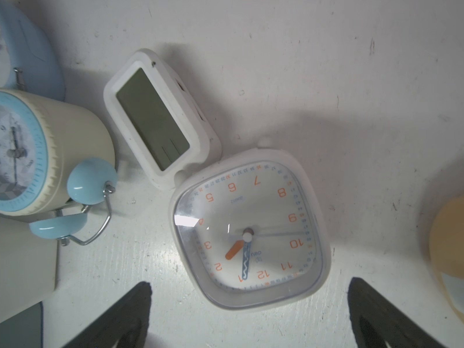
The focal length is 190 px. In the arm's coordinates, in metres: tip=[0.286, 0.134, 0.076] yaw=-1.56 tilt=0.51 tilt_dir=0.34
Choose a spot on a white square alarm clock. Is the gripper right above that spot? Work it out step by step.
White square alarm clock: pixel (248, 232)
Going straight down, the gripper lands at: (240, 262)
Offset right in the image ≈ 0.005 m
Offset up in the image ≈ 0.019 m
Image right, in the arm's axes = (cos(yaw), sin(yaw)) = (cos(-1.56), sin(-1.56)) = (0.011, -1.000)
Image up, in the arm's axes = (-sin(yaw), cos(yaw)) = (1.000, 0.011)
Move = offset right · image right + offset up · image up = 0.005 · (0.011, -1.000) + 0.019 · (1.000, 0.011) = (0.019, -0.005) m
Target = tip + move = (0.286, 0.134) + (0.019, -0.005) = (0.305, 0.129) m
Distance to move = √(0.019² + (-0.005)²) = 0.01965 m
Lined up (within 0.02 m)? 0.01965 < 0.02, so yes
